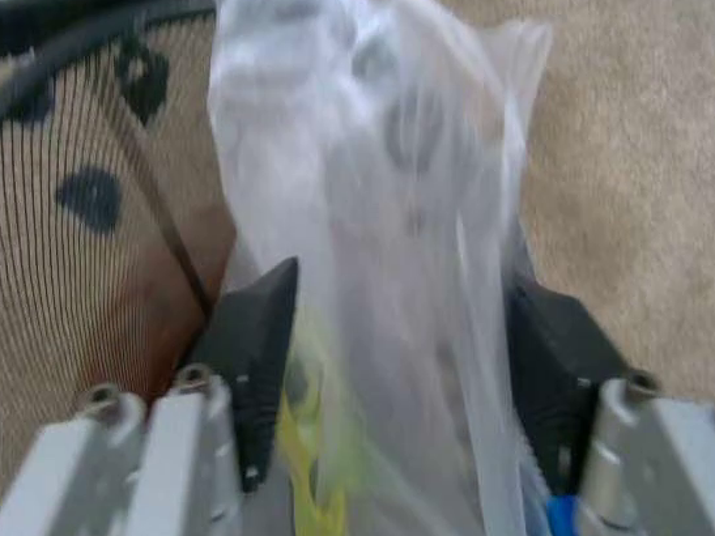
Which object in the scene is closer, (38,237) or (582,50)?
(38,237)

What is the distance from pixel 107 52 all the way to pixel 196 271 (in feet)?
0.698

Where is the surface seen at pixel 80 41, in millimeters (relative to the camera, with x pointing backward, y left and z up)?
(-448, 292, 179)

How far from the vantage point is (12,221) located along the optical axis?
15.81 inches

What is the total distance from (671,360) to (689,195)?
17.2 cm

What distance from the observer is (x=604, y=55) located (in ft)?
1.887

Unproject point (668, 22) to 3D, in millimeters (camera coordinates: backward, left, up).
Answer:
(-608, -439, 259)

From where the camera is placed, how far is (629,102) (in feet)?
1.821

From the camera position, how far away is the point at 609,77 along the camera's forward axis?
564 mm

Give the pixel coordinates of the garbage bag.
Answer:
(371, 272)

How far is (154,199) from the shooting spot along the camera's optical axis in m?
0.431

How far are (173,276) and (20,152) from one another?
7.03 inches

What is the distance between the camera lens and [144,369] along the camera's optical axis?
0.391 metres

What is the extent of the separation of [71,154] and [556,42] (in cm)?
58.8

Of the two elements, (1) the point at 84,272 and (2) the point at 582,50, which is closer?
(1) the point at 84,272

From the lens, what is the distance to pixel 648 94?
56.3 centimetres

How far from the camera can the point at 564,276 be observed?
1.548ft
